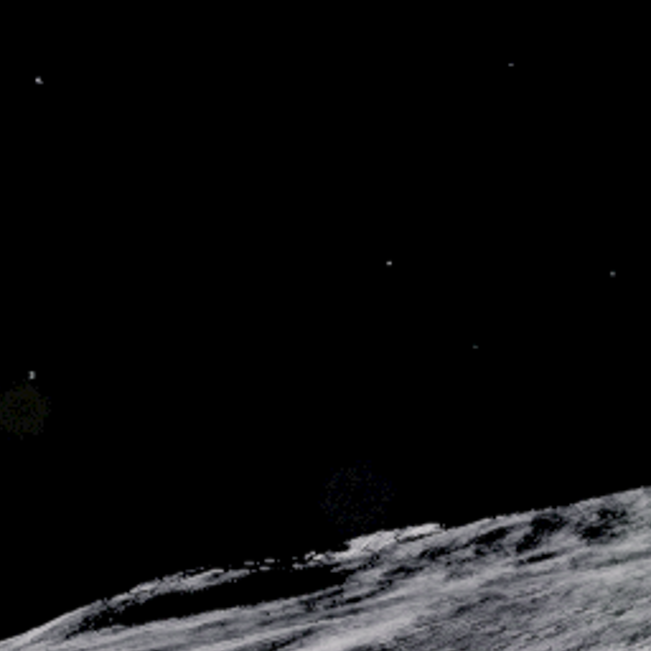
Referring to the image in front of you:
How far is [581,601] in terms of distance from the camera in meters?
55.4

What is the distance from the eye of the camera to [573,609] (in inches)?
2077

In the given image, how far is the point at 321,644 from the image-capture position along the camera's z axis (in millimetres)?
60828

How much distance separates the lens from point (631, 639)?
4178 centimetres

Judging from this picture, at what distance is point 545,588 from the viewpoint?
2636 inches
